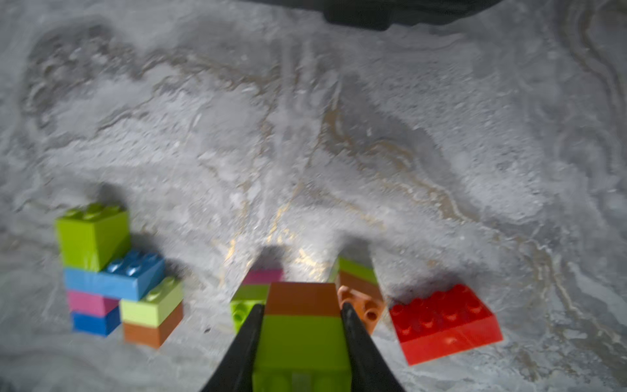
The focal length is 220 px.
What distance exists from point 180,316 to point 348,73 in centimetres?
23.9

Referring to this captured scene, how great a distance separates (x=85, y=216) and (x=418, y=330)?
0.851ft

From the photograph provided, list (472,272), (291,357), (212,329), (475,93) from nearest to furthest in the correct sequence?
1. (291,357)
2. (475,93)
3. (472,272)
4. (212,329)

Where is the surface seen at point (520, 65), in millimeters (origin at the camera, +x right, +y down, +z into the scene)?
(138, -75, 139)

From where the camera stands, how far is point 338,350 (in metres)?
0.072

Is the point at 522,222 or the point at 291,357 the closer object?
the point at 291,357

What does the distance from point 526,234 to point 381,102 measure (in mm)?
139

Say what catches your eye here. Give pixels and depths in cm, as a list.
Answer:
- red brick (444, 322): 15.3 cm

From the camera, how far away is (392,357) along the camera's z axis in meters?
0.194

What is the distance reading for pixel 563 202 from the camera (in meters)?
0.152

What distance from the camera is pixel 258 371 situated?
0.067 meters

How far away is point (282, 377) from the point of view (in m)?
0.067

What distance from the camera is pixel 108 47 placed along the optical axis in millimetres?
165

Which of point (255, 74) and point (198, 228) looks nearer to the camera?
point (255, 74)

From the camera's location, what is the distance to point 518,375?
0.183 m

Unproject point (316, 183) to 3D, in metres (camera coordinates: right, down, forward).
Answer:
(0.009, -0.006, 0.168)

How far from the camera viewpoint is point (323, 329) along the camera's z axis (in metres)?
0.078

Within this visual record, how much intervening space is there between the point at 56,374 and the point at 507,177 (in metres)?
0.471
